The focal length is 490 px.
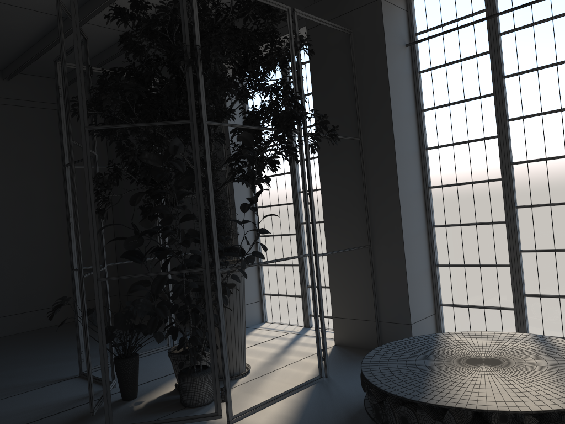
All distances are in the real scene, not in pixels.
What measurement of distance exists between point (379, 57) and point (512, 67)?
1263 mm

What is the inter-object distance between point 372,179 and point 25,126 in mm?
6282

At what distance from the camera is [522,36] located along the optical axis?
4590mm

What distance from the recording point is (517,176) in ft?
15.4

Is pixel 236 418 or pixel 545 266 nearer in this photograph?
pixel 236 418

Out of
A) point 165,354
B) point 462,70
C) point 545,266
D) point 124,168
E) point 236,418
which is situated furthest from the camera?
point 165,354

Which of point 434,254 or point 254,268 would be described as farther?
point 254,268

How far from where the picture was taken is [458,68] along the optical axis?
16.5 feet

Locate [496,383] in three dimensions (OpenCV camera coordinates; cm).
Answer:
(130, 104, 296)

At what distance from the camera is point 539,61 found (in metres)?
4.50

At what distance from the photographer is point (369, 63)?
5075mm

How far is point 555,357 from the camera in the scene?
3342 millimetres

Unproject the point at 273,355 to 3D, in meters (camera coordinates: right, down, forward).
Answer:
(-0.09, 1.57, 5.36)

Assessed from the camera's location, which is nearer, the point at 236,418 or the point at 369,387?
the point at 369,387

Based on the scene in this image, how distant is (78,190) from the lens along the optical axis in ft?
29.1

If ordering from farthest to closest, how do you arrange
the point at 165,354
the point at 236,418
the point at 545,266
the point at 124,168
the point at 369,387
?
the point at 165,354 > the point at 545,266 > the point at 124,168 > the point at 236,418 > the point at 369,387

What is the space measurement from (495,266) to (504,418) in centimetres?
243

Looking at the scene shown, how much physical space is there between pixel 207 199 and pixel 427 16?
3.30 metres

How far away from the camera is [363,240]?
524 cm

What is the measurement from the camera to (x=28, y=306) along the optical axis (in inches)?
320

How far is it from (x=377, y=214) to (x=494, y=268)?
1261mm

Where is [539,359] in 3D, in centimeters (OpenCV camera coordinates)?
(176, 100, 334)

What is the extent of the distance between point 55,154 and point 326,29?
5608 mm
